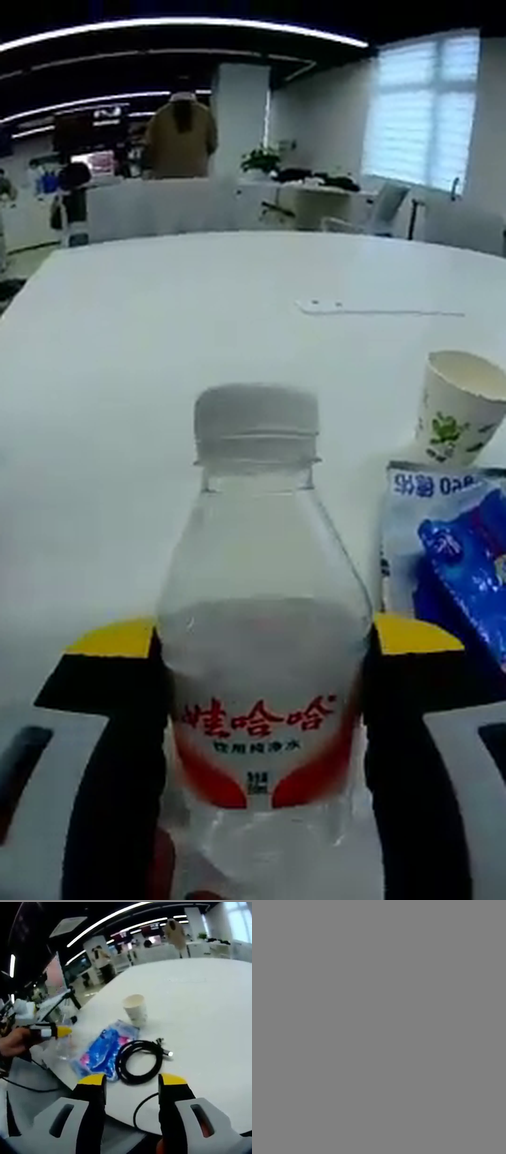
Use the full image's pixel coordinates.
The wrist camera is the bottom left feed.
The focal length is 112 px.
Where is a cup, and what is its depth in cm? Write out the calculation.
Pixel: (135, 1009)
Endpoints: (126, 1012), (146, 1008)
Span in the image = sqrt((146 - 126)**2 + (1012 - 1008)**2) = 20 px
True span ~ 5.3 cm
Depth = focal length * true span / span in the image = 112 * 5.3 / 20 = 29.7 cm
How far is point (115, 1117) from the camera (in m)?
0.159
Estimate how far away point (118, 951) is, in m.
2.859
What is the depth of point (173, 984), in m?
0.465
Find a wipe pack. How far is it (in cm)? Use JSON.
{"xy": [99, 1051], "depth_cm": 27.1}
